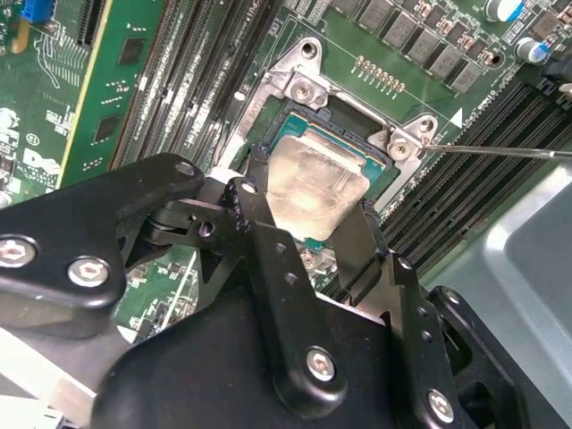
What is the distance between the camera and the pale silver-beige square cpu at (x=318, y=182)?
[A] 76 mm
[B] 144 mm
[B] 144 mm
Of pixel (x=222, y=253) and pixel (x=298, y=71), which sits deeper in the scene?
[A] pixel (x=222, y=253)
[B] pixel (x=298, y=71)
[B] pixel (x=298, y=71)
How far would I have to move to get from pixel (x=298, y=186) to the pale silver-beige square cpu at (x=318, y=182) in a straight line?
8 mm
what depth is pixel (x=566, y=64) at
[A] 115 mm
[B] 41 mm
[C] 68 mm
[A] 115 mm
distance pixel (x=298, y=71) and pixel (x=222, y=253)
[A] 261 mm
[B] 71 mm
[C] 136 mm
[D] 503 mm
[B] 71 mm
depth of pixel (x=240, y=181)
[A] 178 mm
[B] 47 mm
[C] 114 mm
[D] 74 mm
[C] 114 mm
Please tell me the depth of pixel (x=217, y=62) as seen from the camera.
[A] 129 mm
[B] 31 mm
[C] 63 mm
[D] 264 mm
[A] 129 mm
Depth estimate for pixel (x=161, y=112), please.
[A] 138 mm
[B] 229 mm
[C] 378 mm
[A] 138 mm
